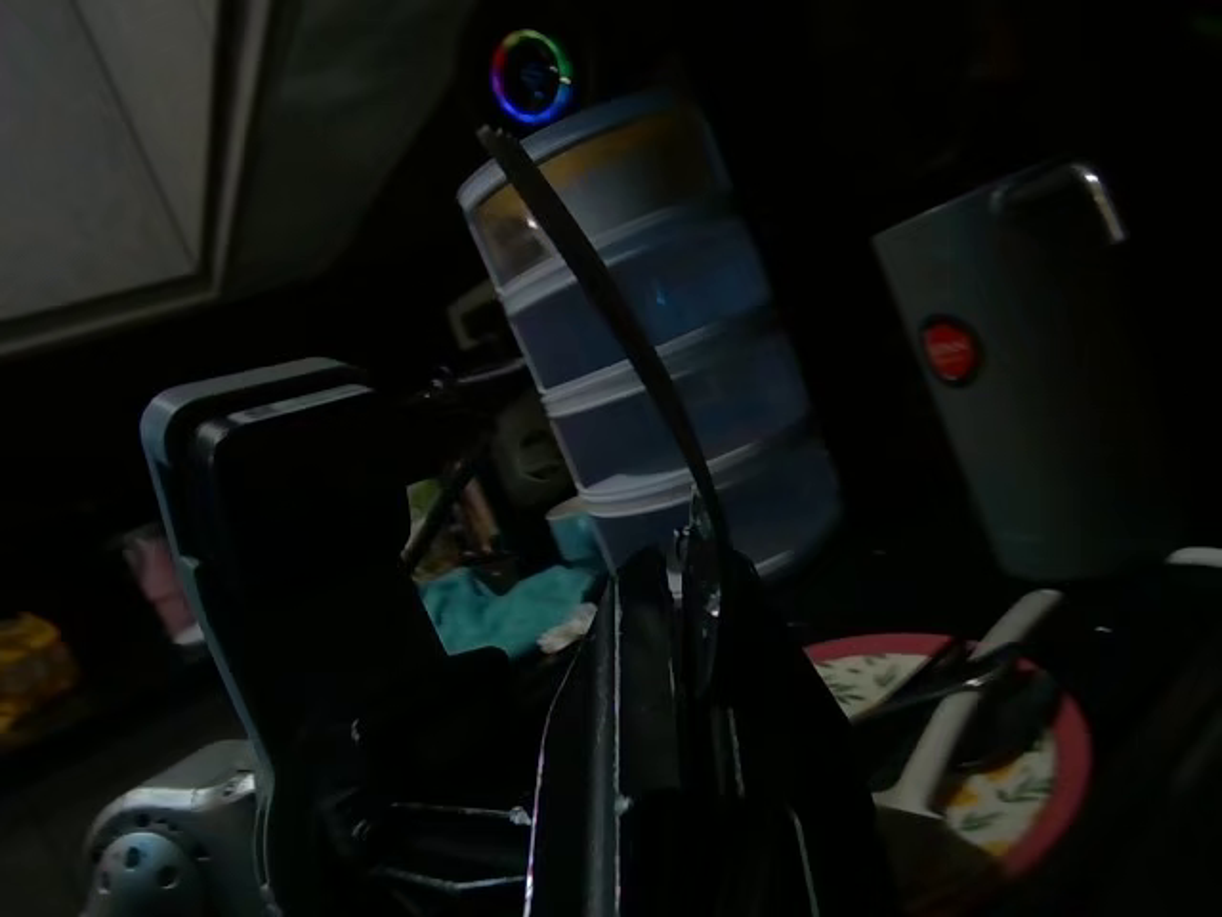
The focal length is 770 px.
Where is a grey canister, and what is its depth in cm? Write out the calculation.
Location: (1007, 291)
Edges: (980, 187), (1124, 566)
Span in the image = sqrt((1124 - 980)^2 + (566 - 187)^2) = 405 px
Actual span ≈ 23.1 cm
Depth = focal length * actual span / span in the image = 770 * 23.1 / 405 = 43.9 cm
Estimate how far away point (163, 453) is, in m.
0.17
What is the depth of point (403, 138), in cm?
95.5
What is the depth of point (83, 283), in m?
1.14
